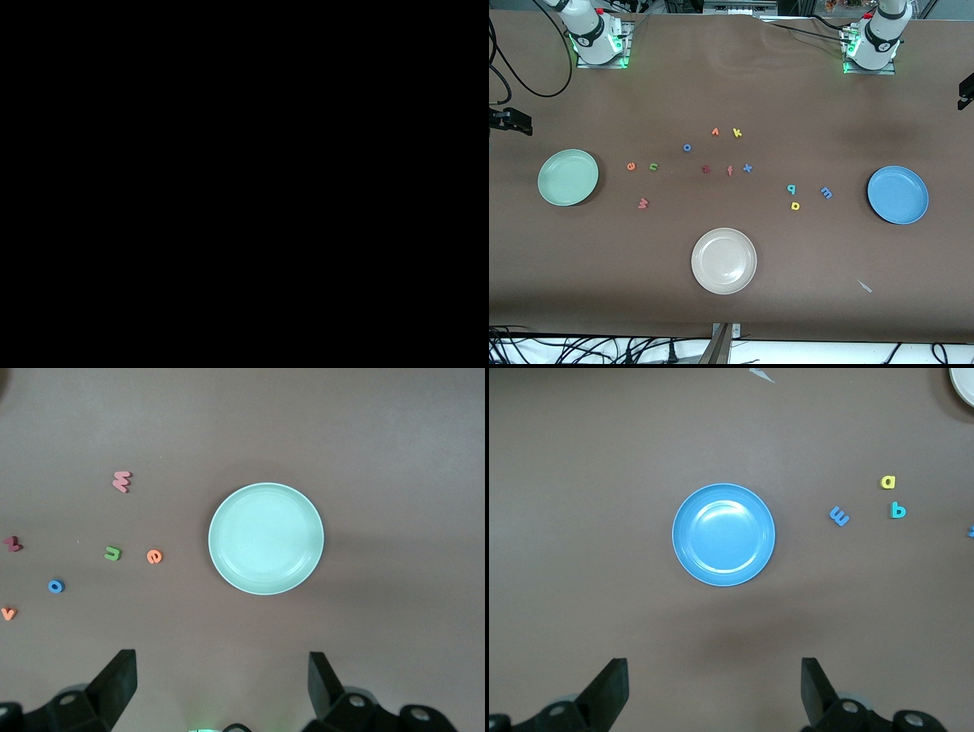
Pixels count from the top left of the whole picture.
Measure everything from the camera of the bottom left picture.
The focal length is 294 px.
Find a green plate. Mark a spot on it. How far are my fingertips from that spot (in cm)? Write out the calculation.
Where the fingertips would meet: pixel (225, 658), depth ~ 16.4 cm
Green plate: pixel (266, 538), depth ~ 52.5 cm
Ahead = object depth - fingertip depth = 52.5 - 16.4 = 36.1 cm
Right of the fingertips ~ 5.0 cm
Down from the fingertips ~ -8.3 cm
Total distance = sqrt(ahead**2 + right**2 + down**2) = sqrt(36.1**2 + 5.0**2 + (-8.3)**2) = 37.4 cm
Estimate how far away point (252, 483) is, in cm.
50.3
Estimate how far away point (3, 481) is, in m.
0.495
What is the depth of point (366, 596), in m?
0.565
